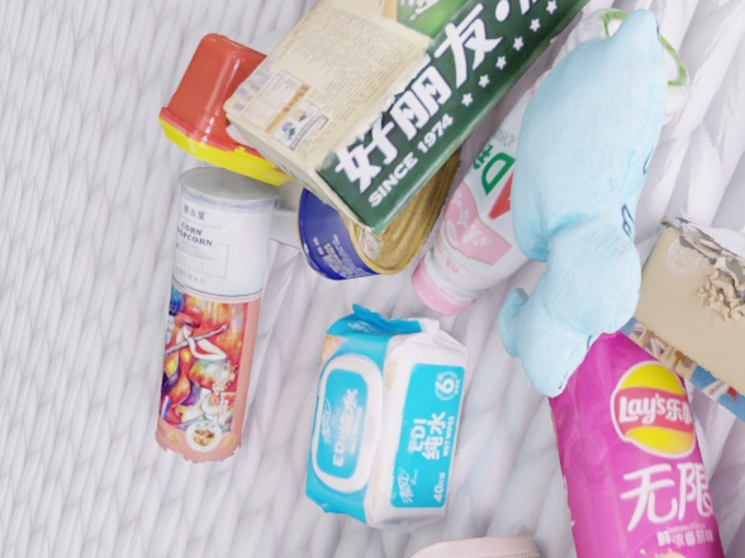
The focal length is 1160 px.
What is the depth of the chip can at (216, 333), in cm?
87.3
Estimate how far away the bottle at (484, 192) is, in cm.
64.3
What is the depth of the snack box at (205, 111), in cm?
80.3
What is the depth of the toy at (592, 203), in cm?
53.6
